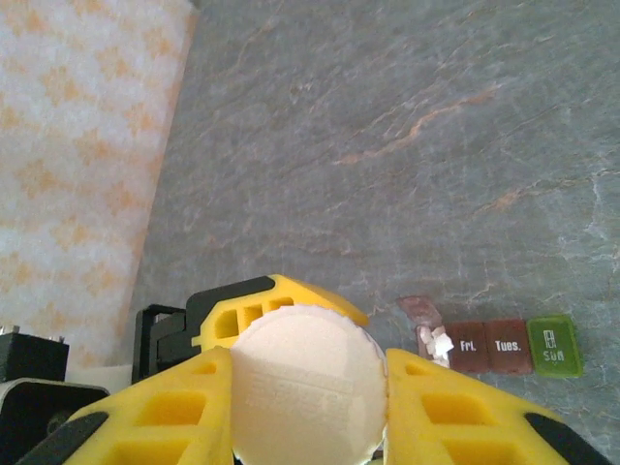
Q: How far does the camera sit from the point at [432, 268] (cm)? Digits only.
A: 34.2
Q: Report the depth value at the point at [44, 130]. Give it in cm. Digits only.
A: 55.6
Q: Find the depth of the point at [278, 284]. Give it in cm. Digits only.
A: 14.9
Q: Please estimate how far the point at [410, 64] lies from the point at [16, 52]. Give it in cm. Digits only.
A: 53.4
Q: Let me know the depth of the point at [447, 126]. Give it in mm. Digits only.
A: 357
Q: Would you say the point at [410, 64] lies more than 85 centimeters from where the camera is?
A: no
